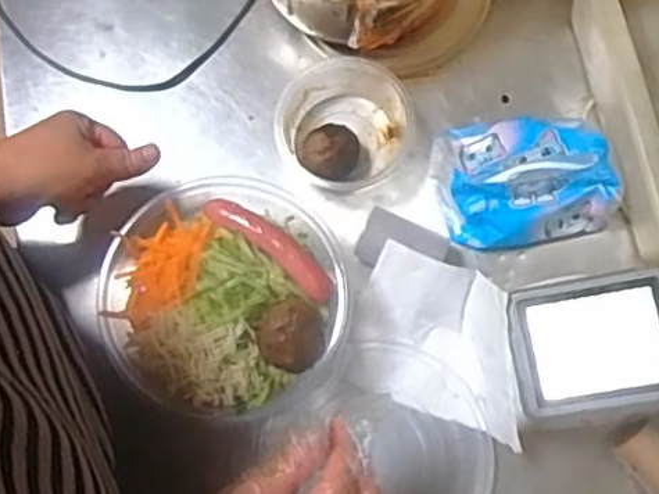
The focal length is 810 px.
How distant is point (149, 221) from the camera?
0.572 m

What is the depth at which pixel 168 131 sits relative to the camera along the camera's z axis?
0.659 metres

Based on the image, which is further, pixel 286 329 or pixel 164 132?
pixel 164 132

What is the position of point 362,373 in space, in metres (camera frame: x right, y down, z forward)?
(0.025, 0.095, 0.606)

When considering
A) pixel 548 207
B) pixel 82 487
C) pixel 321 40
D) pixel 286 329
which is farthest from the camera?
pixel 321 40

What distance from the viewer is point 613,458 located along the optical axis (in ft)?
1.909

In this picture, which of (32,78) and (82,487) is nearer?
(82,487)

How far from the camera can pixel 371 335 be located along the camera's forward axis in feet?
1.990

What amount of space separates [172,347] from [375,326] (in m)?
0.153

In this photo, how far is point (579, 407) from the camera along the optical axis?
1.671ft

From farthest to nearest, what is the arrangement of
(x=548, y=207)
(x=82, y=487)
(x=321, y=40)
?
1. (x=321, y=40)
2. (x=548, y=207)
3. (x=82, y=487)

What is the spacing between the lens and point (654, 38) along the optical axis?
65.9 centimetres

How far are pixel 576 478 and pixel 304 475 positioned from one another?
25.6 centimetres

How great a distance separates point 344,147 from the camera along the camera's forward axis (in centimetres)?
60.9

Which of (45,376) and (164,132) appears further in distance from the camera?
(164,132)

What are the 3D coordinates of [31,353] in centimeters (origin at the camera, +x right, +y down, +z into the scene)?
(-13.2, 4.7, 35.5)

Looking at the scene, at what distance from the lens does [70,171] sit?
51.4 cm

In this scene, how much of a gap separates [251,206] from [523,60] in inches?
10.27

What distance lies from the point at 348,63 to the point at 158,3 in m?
0.181

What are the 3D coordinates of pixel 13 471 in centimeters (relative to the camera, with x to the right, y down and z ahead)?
(-12.5, 8.8, 31.7)

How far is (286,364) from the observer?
52.5 cm

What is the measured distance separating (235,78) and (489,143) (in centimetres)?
21.4

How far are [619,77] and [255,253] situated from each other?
26.8 cm
